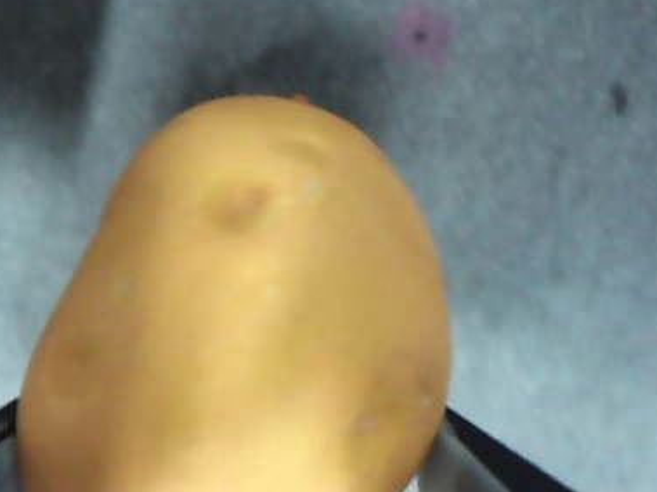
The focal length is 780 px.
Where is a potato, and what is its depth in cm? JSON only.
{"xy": [233, 404], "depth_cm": 9.3}
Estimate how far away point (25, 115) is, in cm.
15.5
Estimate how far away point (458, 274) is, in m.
0.156
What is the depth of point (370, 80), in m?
0.147
